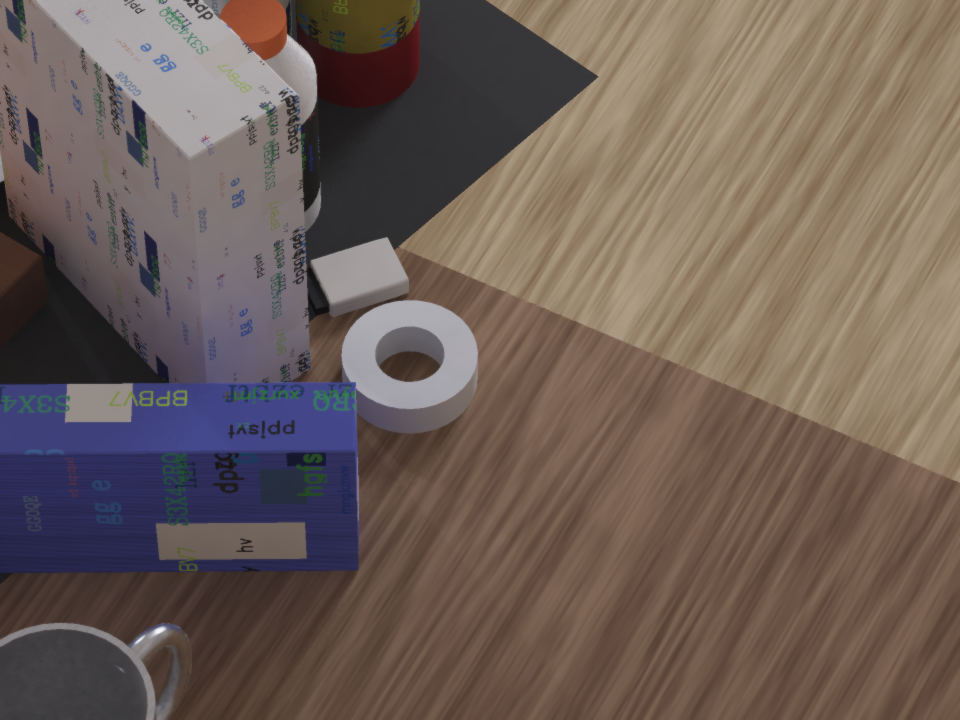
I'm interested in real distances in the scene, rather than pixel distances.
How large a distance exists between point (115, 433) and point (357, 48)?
0.936ft

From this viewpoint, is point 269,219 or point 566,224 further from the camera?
point 566,224

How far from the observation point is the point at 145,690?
1573 millimetres

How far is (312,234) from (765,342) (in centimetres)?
89.7

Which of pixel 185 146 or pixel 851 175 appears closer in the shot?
pixel 185 146

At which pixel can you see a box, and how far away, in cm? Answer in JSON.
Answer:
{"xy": [161, 180], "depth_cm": 165.7}

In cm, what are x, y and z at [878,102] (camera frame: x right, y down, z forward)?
(29.1, -18.8, 282.8)

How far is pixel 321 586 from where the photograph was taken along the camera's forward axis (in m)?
1.723

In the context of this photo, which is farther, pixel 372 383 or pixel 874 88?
pixel 874 88

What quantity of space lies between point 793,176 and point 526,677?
114.1cm

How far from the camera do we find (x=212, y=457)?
1.656 m

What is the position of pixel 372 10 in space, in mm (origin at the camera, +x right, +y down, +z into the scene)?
(-51, -166, 1837)

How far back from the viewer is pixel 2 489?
5.488ft

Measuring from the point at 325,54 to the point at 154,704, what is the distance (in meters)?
0.420

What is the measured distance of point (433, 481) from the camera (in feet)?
5.768

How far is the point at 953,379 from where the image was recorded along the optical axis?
2677 mm

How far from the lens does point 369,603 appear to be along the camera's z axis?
171.8cm

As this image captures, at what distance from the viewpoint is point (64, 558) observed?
1716 millimetres
